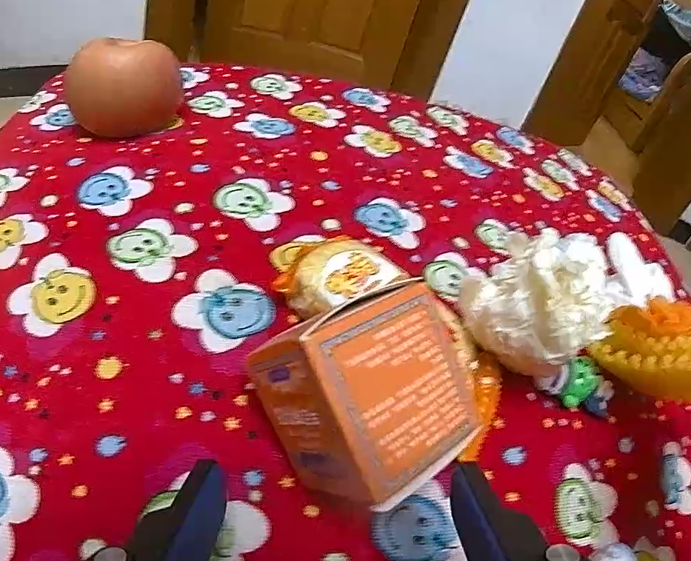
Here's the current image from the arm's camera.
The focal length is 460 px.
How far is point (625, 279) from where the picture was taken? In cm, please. 21.1
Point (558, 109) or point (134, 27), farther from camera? point (558, 109)
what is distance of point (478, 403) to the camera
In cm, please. 16.3
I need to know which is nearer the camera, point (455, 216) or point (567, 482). point (567, 482)
